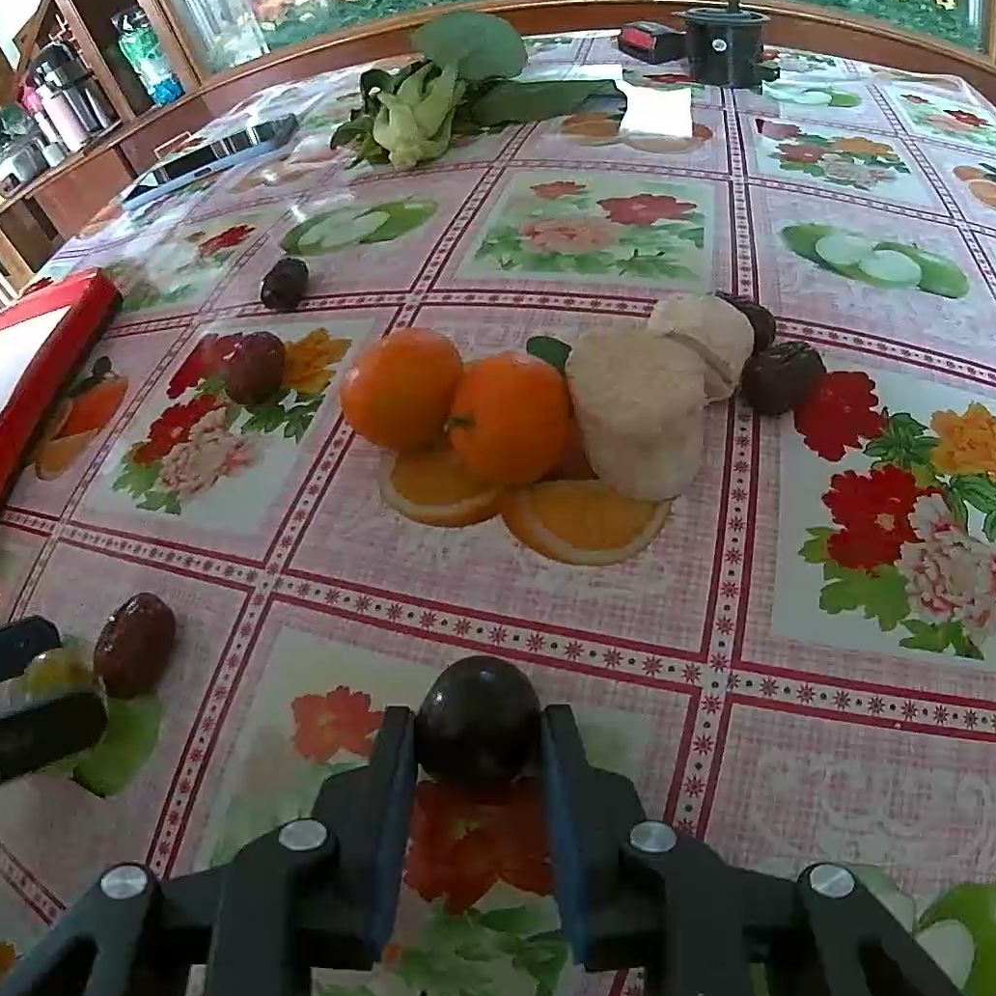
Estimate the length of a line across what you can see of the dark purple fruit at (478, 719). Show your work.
Physical size ~ 2.6 cm
Opposite edges: (470, 787), (486, 656)
Size in the image = sqrt((486 - 470)**2 + (787 - 656)**2) = 132 px
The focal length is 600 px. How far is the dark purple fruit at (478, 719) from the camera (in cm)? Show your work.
Depth = focal length * physical size / size in the image = 600 * 2.6 / 132 = 11.8 cm
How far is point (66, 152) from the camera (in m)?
0.996
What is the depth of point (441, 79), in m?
0.270
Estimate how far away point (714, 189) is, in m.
0.214
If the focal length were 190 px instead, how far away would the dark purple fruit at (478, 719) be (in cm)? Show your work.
Depth = focal length * physical size / size in the image = 190 * 2.6 / 132 = 3.7 cm
